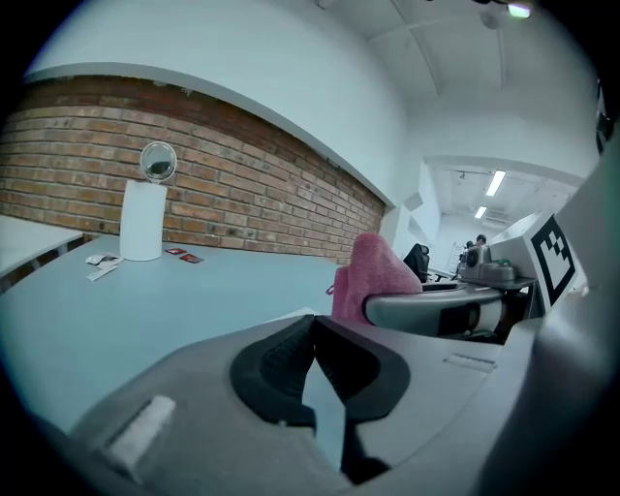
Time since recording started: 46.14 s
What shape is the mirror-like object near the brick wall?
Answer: It is round.
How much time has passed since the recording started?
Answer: 46.14 seconds
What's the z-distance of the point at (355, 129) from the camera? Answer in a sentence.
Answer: From where the picture was taken, the point at (355, 129) is about 83.8 centimeters away.
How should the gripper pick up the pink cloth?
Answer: Pinch a loose fold of the fabric between the fingers and lift it slowly so it doesn't snag on the nearby equipment.
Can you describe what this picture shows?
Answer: A wide-angle view past dark gripper fingers shows a pale blue table with a white cylinder and a few small items on it, a pink cloth draped over grey equipment, and a brick and white wall behind.
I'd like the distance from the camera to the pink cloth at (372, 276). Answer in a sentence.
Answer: The pink cloth at (372, 276) lies at roughly 11.5 centimeters from the camera.
